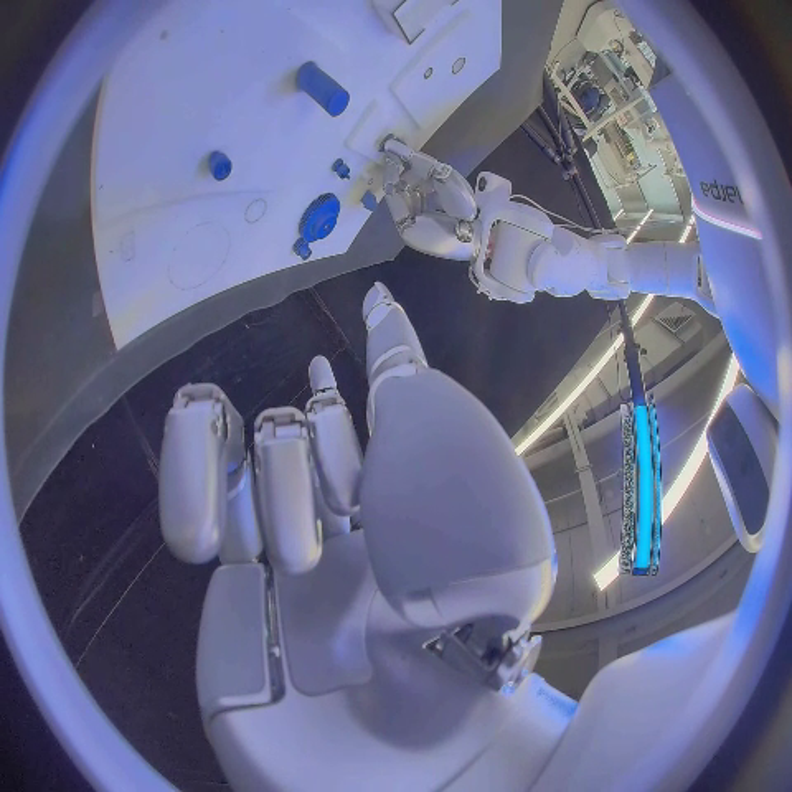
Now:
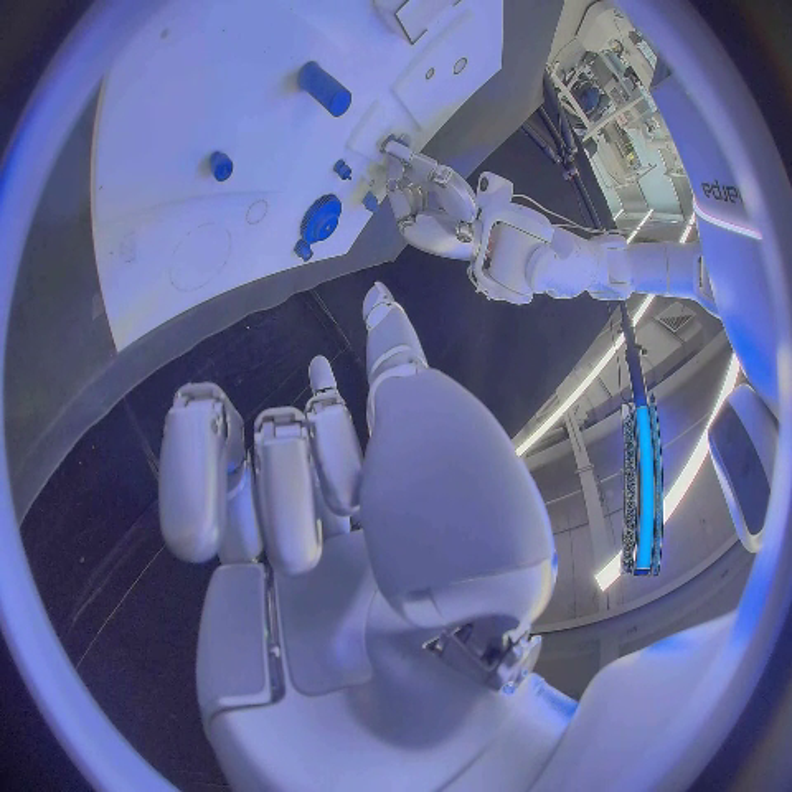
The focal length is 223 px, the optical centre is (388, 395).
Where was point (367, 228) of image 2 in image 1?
[365, 227]
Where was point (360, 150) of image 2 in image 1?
[358, 150]
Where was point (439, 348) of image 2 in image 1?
[438, 349]
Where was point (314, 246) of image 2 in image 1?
[313, 245]
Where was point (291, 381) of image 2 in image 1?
[290, 381]
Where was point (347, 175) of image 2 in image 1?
[345, 174]
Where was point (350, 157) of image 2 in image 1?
[348, 156]
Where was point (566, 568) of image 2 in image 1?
[565, 567]
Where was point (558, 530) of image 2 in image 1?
[557, 530]
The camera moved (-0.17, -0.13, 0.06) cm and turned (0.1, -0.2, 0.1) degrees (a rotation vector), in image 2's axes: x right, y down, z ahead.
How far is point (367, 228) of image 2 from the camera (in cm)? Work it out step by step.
Same point in image 1: (365, 227)
Lens distortion: too large to triangulate
Depth ≈ 39.8 cm
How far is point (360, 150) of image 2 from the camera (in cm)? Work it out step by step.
Same point in image 1: (358, 150)
Lens distortion: too large to triangulate
Depth ≈ 18.8 cm
